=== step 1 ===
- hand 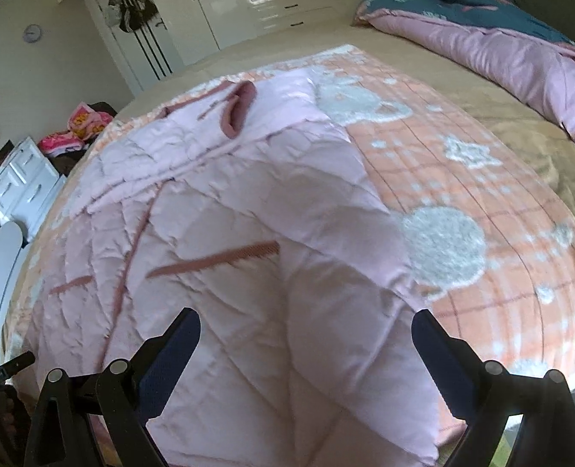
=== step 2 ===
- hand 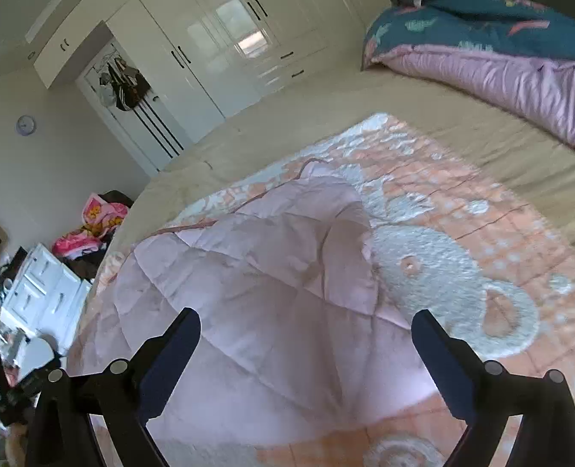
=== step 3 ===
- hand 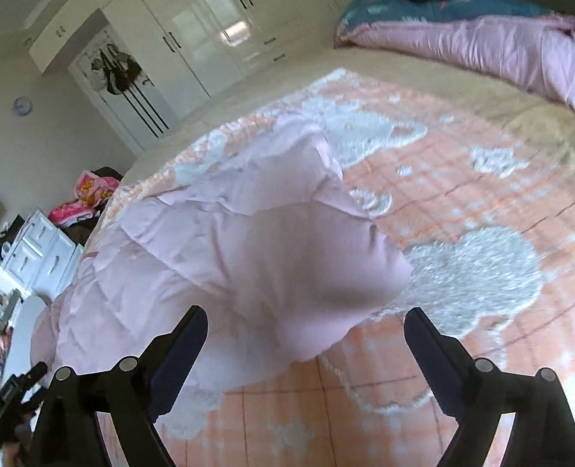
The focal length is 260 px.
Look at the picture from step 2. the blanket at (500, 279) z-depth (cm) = 17.8
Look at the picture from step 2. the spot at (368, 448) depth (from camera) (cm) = 15.0
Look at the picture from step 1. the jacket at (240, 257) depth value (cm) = 21.1
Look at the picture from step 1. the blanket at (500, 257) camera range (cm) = 15.5
